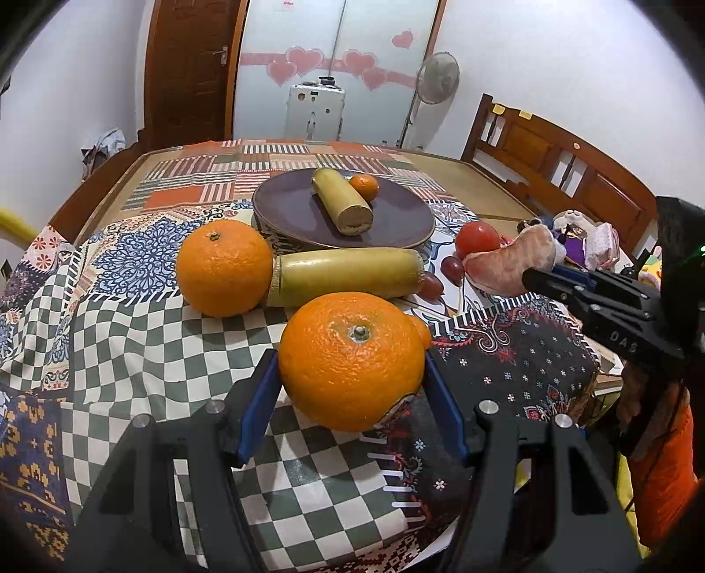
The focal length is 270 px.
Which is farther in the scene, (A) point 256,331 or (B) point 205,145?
(B) point 205,145

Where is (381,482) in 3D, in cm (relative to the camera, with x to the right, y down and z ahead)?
(1.4, 9.9, 10.8)

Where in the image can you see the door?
(190, 74)

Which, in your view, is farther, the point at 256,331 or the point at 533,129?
the point at 533,129

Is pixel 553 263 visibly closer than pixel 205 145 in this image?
Yes

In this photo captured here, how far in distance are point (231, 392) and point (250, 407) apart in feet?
0.04

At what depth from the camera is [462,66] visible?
54.39 inches

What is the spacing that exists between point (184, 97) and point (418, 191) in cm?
236.7

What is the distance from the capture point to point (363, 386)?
8.8 cm

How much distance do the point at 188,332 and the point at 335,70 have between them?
2.18 metres

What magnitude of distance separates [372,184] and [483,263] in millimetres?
156

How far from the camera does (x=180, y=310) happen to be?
165 mm

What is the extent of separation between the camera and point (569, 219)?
0.84 meters

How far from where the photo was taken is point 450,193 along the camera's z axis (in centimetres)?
99.7

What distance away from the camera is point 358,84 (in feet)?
5.60

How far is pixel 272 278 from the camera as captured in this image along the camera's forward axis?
0.17 metres

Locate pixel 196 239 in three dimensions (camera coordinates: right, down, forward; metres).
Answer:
(-0.097, -0.028, 0.146)

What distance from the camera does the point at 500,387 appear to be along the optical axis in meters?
0.16
